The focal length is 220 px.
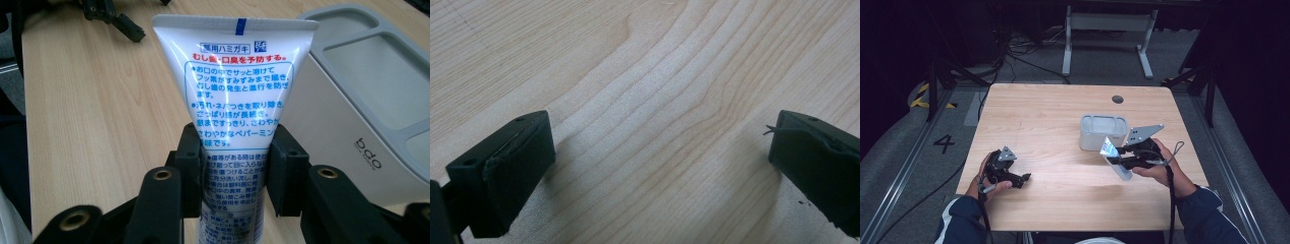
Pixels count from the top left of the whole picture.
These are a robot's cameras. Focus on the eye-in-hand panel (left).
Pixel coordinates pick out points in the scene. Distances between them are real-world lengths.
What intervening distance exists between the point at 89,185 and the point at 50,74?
0.554 feet

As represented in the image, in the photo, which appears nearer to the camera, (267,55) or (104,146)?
(267,55)

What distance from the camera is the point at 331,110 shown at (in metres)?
0.150

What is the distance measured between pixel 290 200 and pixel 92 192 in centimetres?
20.4

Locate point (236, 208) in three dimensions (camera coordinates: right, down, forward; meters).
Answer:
(0.008, 0.035, 0.088)

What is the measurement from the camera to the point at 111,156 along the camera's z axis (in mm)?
233

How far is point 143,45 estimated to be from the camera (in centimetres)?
31.8

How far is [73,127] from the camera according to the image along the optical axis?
249mm

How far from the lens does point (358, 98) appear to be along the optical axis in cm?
12.9

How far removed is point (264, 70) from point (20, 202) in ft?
0.938

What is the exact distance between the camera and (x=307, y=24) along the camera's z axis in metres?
0.078

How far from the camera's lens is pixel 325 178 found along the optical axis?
0.066 m

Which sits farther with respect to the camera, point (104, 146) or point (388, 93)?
point (104, 146)

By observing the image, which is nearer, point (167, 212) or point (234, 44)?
point (167, 212)

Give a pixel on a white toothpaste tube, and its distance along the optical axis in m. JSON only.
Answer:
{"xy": [238, 96], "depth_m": 0.079}

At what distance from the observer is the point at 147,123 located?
0.832 ft

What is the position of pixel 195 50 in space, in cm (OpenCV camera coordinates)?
(-0.7, -2.5, 7.8)

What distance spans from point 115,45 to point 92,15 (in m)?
0.052
